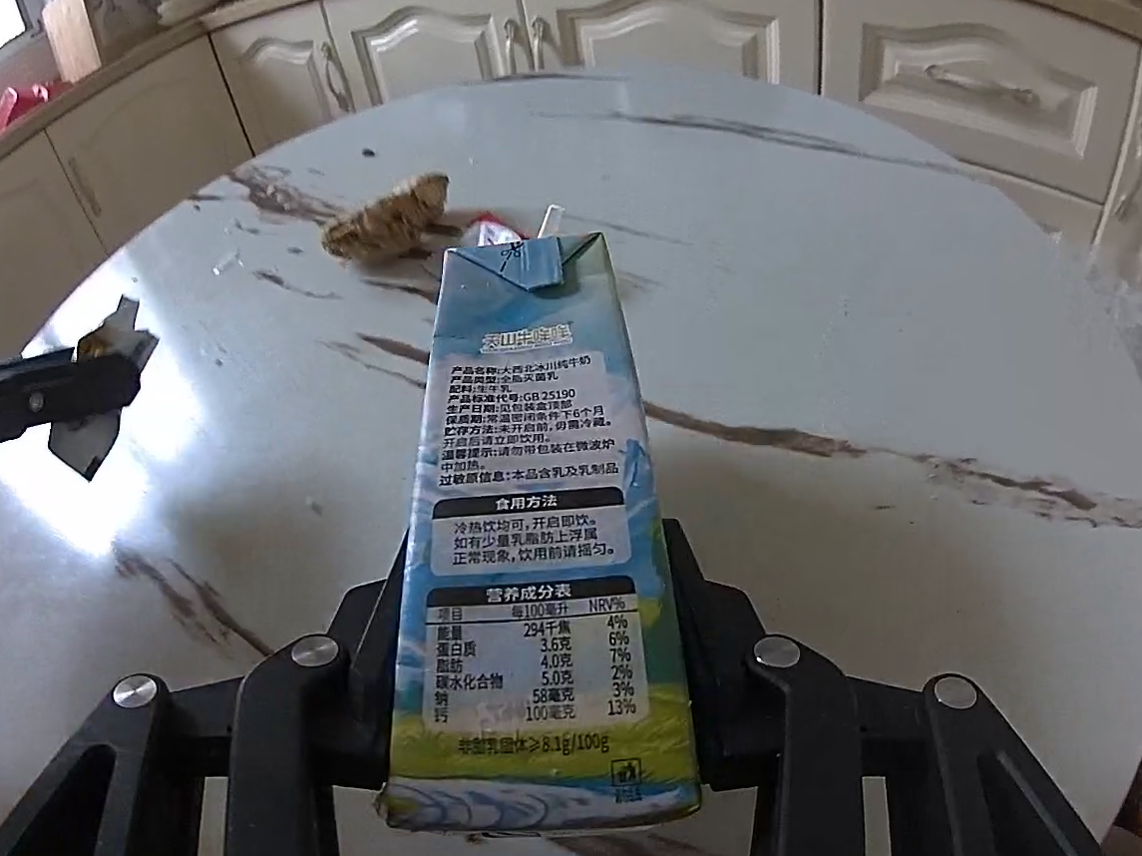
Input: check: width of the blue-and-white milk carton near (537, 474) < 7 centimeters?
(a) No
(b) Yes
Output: (b) Yes
